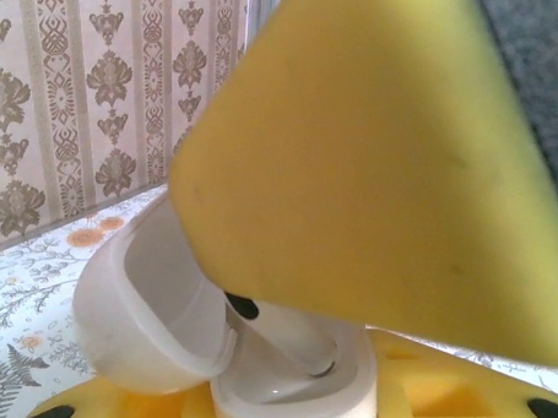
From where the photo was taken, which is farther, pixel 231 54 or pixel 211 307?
pixel 231 54

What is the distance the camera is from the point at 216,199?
0.153 feet

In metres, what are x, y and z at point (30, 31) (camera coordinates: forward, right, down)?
(0.514, -0.273, -0.195)

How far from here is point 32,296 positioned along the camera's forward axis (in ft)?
1.604

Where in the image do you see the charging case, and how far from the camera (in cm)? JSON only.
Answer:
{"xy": [290, 412], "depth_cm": 5.4}

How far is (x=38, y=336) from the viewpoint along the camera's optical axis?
0.445 m

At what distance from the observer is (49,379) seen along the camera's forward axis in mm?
407

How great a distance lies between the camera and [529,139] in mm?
28

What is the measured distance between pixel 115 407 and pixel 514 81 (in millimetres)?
60

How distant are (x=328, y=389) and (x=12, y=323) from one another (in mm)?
479

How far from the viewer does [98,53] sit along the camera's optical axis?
59.0 centimetres

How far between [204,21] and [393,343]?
71.3 cm

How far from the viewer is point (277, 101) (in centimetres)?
3.7

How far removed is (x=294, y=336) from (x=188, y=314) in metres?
0.013

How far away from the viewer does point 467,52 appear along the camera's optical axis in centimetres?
2.8

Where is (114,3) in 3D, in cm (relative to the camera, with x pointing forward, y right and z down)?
(58.0, -20.4, -25.6)

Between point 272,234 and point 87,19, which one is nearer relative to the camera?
point 272,234

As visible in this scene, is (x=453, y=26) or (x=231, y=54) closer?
(x=453, y=26)
